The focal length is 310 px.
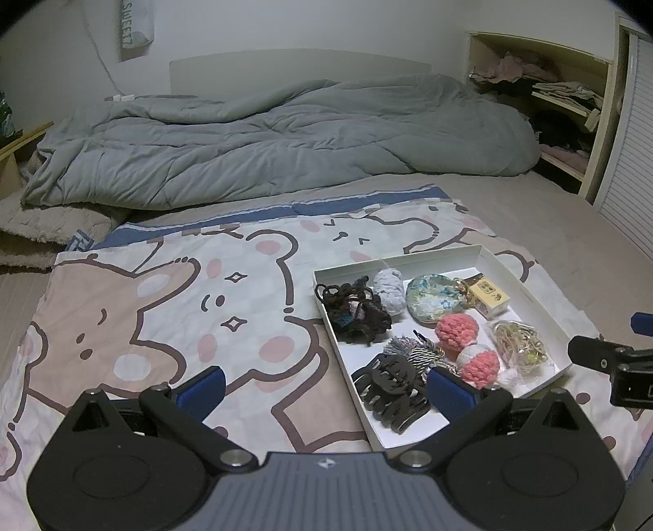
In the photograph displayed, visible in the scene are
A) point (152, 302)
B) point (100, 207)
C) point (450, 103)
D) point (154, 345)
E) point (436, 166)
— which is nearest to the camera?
point (154, 345)

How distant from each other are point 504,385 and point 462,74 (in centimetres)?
160.4

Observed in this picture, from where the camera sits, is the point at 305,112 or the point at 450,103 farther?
the point at 450,103

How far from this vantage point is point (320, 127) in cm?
82.4

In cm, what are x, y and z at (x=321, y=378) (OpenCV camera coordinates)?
(-0.5, 9.6, 35.2)

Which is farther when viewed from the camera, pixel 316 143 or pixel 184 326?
pixel 316 143

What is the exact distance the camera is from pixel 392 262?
46.4 centimetres

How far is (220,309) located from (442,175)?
31.74 inches

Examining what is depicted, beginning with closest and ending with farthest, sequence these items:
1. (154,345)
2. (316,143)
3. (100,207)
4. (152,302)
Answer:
(154,345)
(152,302)
(100,207)
(316,143)

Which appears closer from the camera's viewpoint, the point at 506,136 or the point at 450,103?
the point at 506,136

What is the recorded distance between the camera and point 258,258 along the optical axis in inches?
20.57

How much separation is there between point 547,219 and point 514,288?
503mm

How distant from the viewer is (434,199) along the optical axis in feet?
2.205

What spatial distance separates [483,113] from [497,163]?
0.864 feet

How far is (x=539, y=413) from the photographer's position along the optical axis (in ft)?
0.224

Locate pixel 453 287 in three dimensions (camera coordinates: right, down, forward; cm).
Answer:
(19.1, -1.4, 42.7)

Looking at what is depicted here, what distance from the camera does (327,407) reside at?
0.323 meters

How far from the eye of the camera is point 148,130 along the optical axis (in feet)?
2.263

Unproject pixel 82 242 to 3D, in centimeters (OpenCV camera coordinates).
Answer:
(-55.3, -12.5, 51.8)

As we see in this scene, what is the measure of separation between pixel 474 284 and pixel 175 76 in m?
1.239

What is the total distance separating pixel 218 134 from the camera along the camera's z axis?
0.783 metres

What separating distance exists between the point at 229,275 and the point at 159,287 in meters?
0.127

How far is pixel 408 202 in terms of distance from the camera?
66.8cm
